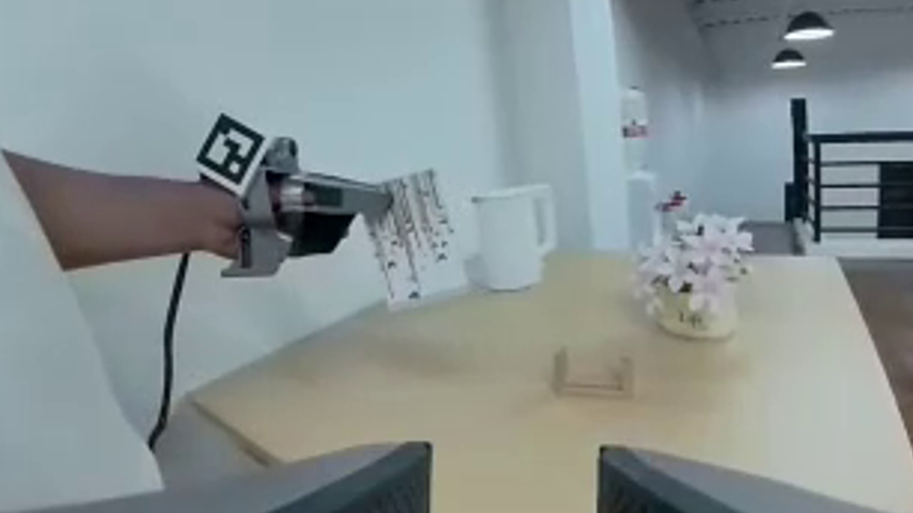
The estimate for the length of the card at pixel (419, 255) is 123 mm.
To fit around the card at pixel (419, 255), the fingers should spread 83 mm.
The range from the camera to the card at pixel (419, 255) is 457 mm.
